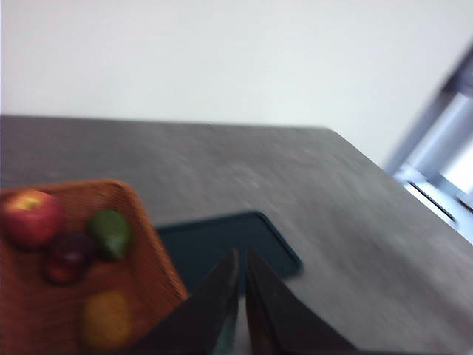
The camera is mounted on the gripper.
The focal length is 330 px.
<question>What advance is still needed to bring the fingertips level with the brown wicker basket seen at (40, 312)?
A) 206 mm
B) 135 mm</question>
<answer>A</answer>
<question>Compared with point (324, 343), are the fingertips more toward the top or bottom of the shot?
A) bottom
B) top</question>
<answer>B</answer>
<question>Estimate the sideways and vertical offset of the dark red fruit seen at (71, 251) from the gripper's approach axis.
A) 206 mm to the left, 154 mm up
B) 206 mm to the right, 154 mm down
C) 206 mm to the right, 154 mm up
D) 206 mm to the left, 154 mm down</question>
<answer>D</answer>
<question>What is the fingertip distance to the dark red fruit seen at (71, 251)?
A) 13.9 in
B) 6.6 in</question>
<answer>A</answer>
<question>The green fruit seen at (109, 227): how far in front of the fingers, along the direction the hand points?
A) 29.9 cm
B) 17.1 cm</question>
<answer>A</answer>
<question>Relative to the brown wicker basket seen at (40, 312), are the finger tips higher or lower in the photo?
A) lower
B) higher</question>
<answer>B</answer>
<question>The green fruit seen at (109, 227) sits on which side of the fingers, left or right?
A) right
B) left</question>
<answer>B</answer>
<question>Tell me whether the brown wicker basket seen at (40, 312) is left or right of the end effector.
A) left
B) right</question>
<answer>A</answer>
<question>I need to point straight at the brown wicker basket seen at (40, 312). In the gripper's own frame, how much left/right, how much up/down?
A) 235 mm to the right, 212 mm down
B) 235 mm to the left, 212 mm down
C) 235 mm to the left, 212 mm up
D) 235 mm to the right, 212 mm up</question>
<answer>B</answer>
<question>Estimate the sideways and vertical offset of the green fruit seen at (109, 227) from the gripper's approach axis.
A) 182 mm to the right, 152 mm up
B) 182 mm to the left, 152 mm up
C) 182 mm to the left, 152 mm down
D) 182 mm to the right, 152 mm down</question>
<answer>C</answer>
